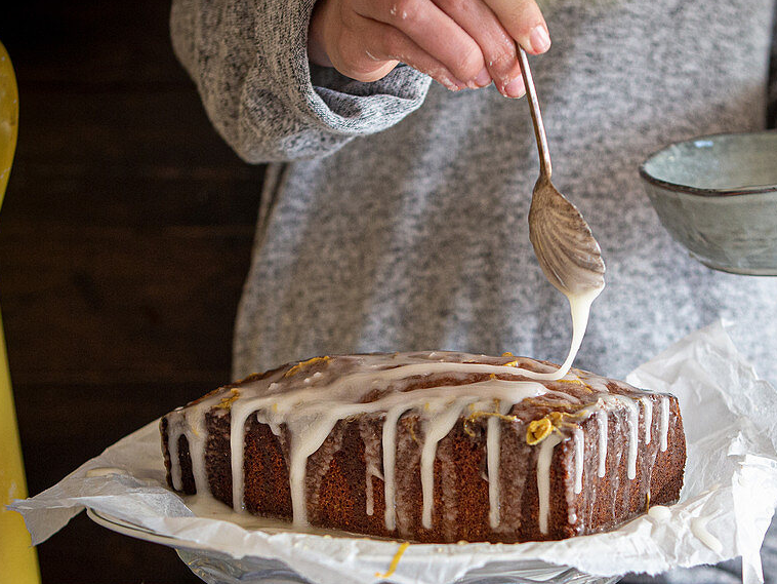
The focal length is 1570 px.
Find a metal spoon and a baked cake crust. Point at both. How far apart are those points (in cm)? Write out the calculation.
Metal spoon: pixel (558, 218), depth ~ 74.3 cm
Baked cake crust: pixel (431, 446), depth ~ 67.6 cm
Difference in the image plane ~ 12.1 cm
Depth difference = 74.3 - 67.6 = 6.7 cm
Distance = sqrt(difference in the image plane**2 + depth difference**2) = sqrt(12.1**2 + 6.7**2) = 13.8 cm
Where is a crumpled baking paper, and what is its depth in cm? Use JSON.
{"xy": [630, 548], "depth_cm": 64.7}
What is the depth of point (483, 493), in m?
0.682
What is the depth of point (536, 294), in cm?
96.2
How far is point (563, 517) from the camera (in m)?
0.672
